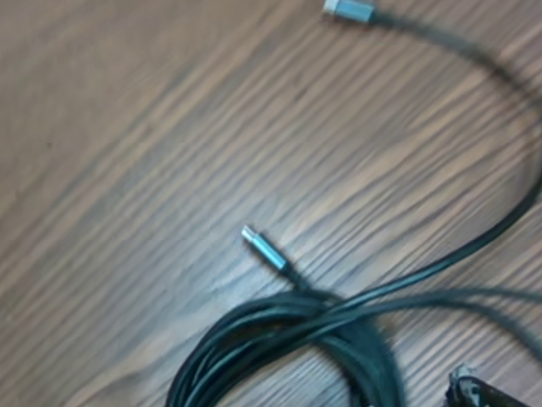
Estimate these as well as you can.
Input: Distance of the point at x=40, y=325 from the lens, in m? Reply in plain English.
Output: The estimated depth of the point at x=40, y=325 from the camera is 0.241 m.
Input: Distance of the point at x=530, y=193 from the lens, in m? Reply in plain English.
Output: The estimated depth of the point at x=530, y=193 from the camera is 0.271 m.
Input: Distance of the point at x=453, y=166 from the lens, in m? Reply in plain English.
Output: The estimated depth of the point at x=453, y=166 from the camera is 0.277 m.
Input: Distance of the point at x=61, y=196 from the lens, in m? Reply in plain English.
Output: The estimated depth of the point at x=61, y=196 from the camera is 0.269 m.
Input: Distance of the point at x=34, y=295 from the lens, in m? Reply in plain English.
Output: The estimated depth of the point at x=34, y=295 from the camera is 0.247 m.
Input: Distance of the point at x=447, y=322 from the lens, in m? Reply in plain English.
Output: The estimated depth of the point at x=447, y=322 from the camera is 0.244 m.
